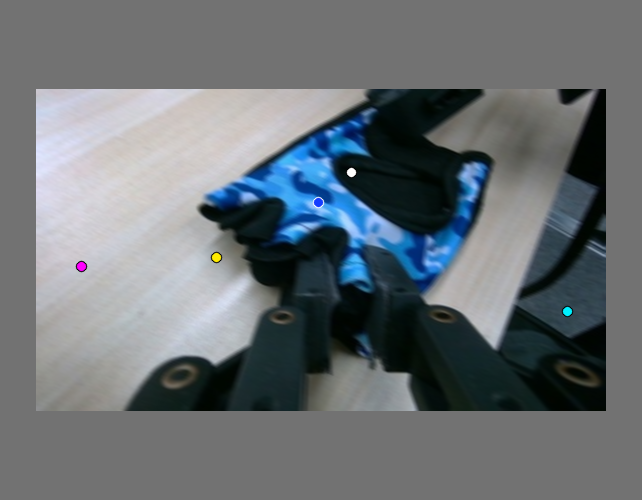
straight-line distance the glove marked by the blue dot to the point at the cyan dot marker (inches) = 43
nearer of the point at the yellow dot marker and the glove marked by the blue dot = glove marked by the blue dot
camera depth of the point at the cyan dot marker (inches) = 34
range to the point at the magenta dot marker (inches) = 4
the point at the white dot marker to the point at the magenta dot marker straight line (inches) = 4
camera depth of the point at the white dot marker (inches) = 4
